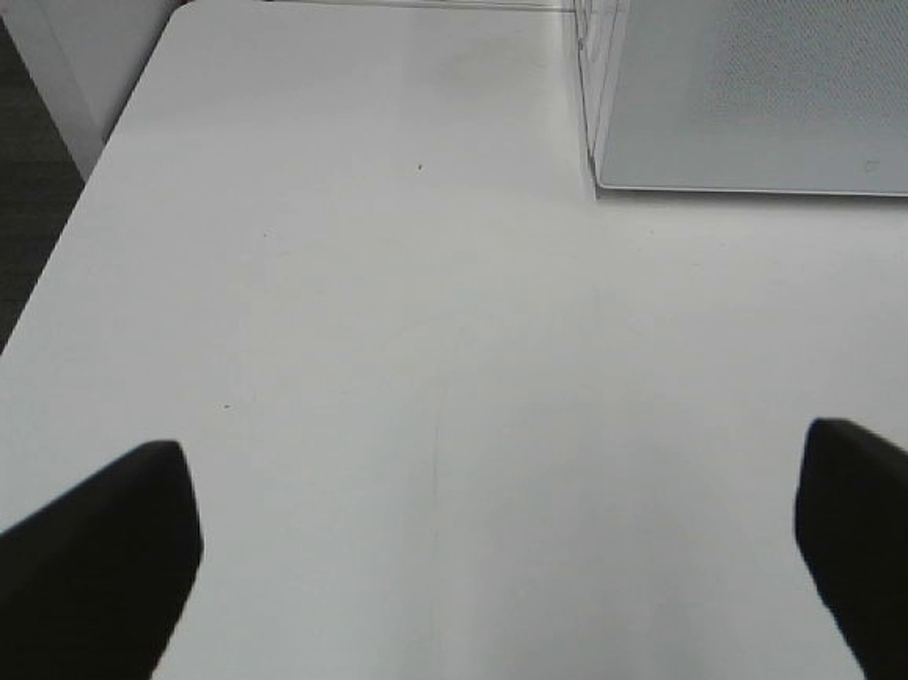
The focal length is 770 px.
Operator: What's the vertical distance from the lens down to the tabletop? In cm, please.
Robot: The camera is at 36.3 centimetres.
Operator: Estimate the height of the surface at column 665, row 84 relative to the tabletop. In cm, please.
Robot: It's 10.0 centimetres up.
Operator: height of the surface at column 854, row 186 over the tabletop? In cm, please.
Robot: It's 2.1 centimetres up.
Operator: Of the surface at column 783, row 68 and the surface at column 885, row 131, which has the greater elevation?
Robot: The surface at column 783, row 68 is higher.
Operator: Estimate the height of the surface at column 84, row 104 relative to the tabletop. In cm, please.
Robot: It's 2.9 centimetres up.
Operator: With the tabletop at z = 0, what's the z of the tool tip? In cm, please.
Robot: The drop is 24.9 centimetres.
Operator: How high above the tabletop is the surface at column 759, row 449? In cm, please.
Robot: Its height is 0.0 centimetres.
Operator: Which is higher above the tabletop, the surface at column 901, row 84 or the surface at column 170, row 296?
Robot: The surface at column 901, row 84 is higher.
